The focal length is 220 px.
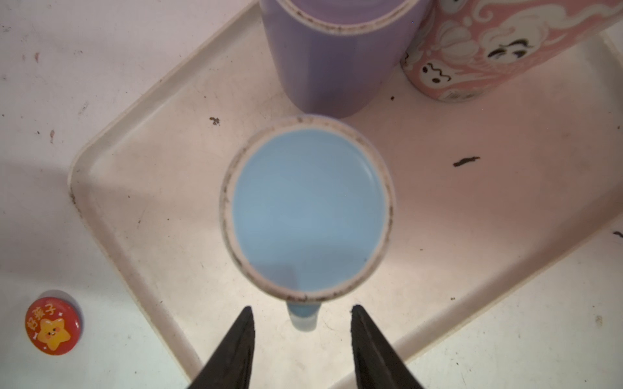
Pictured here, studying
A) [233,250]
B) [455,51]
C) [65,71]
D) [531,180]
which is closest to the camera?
[233,250]

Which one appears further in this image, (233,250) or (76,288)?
(76,288)

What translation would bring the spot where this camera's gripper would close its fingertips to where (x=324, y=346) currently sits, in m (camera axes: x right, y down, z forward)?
(0.022, 0.065, 0.081)

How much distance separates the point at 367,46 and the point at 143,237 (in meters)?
0.204

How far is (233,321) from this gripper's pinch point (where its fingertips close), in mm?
111

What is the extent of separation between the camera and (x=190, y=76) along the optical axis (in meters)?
0.175

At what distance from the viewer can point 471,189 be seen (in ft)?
0.543

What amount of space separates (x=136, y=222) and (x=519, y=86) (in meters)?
0.315

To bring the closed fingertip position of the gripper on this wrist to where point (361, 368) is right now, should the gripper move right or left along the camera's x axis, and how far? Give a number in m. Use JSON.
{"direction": "right", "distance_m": 0.024}

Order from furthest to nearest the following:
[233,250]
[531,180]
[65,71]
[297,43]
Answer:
[65,71], [531,180], [297,43], [233,250]

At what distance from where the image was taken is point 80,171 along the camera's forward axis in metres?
0.177

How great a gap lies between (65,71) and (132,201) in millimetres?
120

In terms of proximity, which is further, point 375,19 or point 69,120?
point 69,120

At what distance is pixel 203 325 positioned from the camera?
0.595 feet

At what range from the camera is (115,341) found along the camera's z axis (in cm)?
18.9

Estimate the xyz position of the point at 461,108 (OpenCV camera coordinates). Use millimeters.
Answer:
(123, -60, 165)

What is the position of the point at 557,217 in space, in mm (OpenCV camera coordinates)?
(193, 17, 162)

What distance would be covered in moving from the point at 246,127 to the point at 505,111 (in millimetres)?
198

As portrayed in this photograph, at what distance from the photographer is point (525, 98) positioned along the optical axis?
16.1 centimetres

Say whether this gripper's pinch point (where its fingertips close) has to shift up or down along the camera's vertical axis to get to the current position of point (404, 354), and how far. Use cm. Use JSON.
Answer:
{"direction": "down", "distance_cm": 6.6}

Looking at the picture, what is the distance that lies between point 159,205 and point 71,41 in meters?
0.151

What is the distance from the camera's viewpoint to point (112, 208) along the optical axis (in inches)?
7.20

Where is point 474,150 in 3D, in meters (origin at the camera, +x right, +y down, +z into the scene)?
(0.134, -0.031, 0.165)

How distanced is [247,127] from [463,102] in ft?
0.546

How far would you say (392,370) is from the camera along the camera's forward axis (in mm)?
61

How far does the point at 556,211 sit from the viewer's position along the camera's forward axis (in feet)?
0.532
